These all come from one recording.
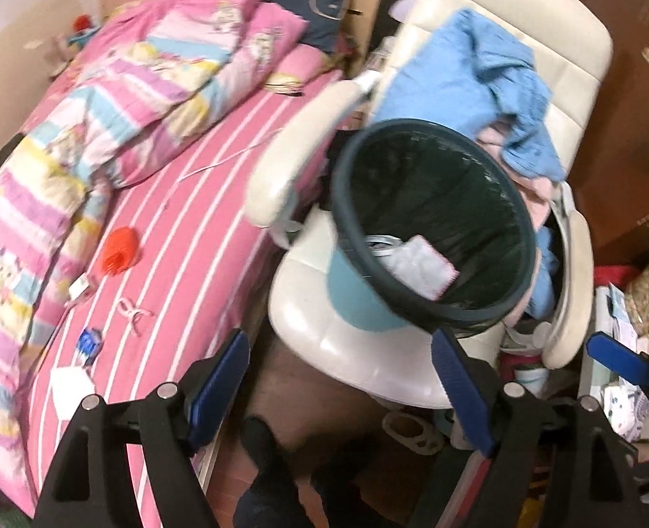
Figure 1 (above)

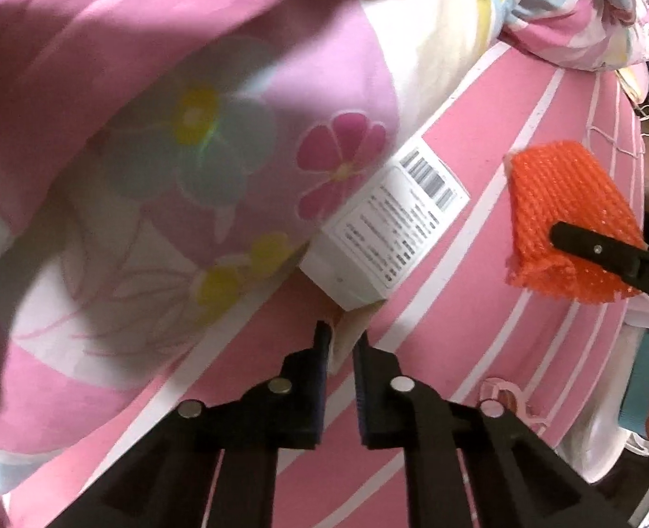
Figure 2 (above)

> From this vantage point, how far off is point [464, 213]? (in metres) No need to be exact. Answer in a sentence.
Its depth is about 0.16 m.
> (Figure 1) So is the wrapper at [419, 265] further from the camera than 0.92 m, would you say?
no
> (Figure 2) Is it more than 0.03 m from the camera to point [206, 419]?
yes
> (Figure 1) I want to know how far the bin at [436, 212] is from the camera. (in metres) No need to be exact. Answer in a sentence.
The camera is 0.47 m from the bin at [436, 212].
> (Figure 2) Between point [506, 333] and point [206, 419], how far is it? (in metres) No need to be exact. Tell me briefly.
About 0.18 m apart.
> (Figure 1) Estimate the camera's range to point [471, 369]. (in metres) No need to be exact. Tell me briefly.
Around 0.08 m.
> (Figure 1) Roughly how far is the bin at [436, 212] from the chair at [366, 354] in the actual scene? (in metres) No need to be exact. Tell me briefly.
Just about 0.29 m.
